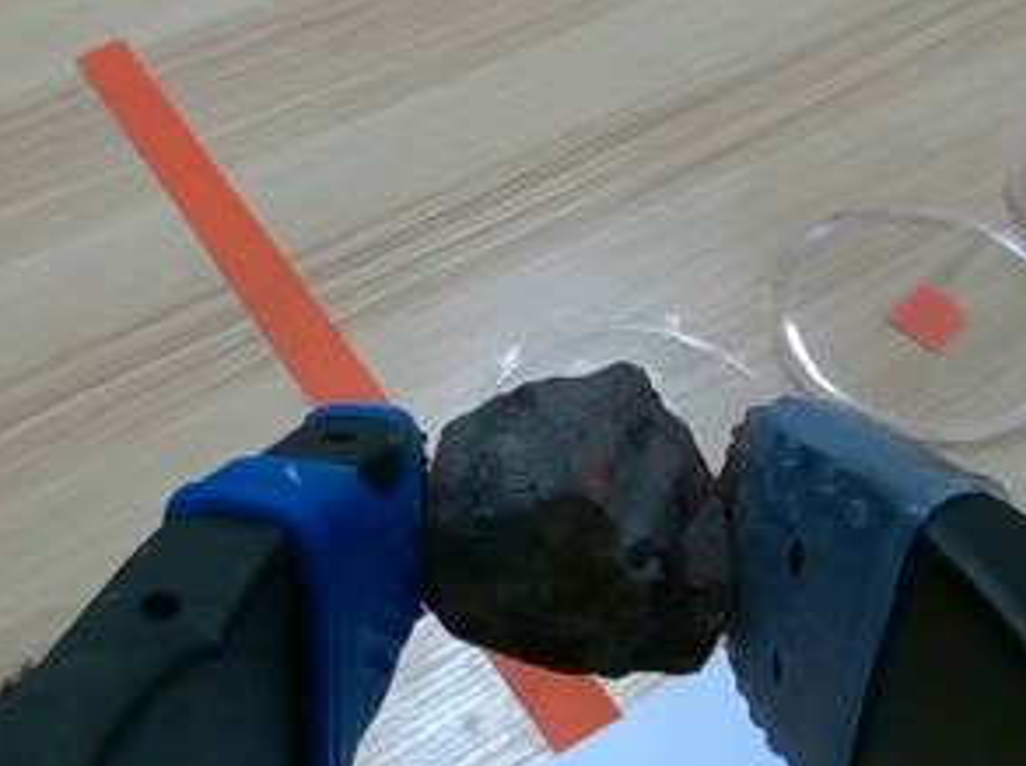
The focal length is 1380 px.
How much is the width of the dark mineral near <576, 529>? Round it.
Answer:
approx. 0.03 metres
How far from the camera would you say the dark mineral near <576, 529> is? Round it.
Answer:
approx. 0.13 metres
